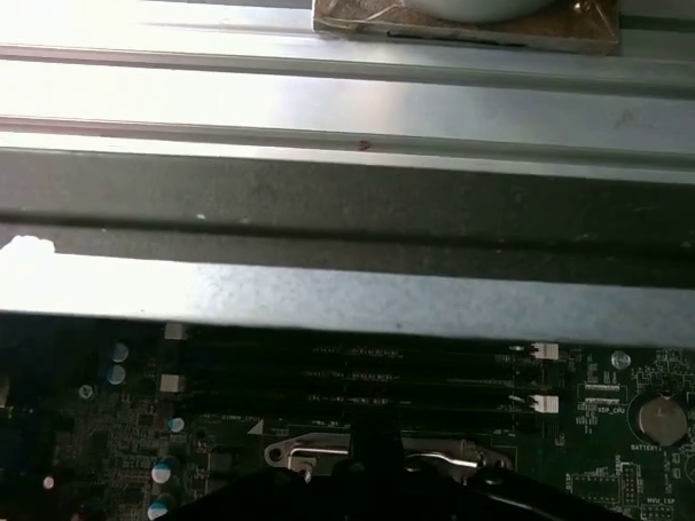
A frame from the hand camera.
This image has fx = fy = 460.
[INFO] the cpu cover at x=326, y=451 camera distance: 18.7 cm
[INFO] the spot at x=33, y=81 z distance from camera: 23.7 cm
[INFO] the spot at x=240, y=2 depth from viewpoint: 24.6 cm
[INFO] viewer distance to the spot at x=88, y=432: 18.9 cm
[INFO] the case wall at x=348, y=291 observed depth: 5.0 cm
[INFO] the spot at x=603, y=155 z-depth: 23.7 cm
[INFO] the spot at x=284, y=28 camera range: 24.4 cm
